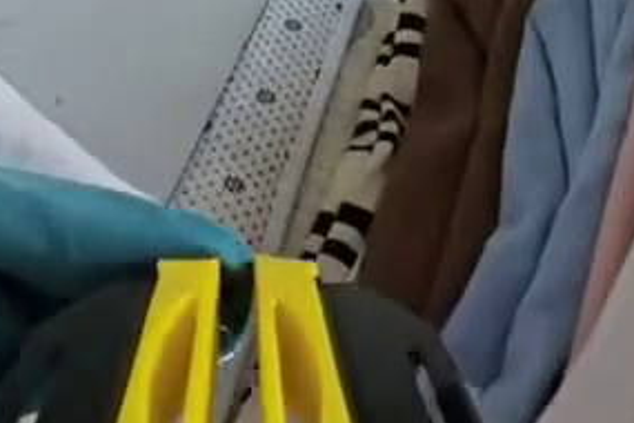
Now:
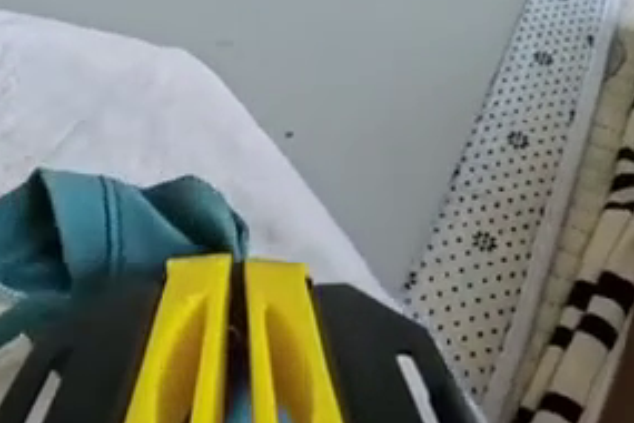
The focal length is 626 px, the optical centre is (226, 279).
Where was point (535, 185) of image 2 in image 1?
[280, 134]
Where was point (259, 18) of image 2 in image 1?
out of view
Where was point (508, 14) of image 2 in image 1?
out of view
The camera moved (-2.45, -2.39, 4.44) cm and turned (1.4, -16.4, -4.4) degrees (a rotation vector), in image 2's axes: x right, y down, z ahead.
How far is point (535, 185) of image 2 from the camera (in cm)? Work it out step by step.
In image 1: (280, 134)
Lens distortion: too large to triangulate
Depth ≈ 33.8 cm
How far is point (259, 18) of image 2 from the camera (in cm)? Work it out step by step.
In image 1: out of view, so can't triangulate
Depth ≈ 41.4 cm
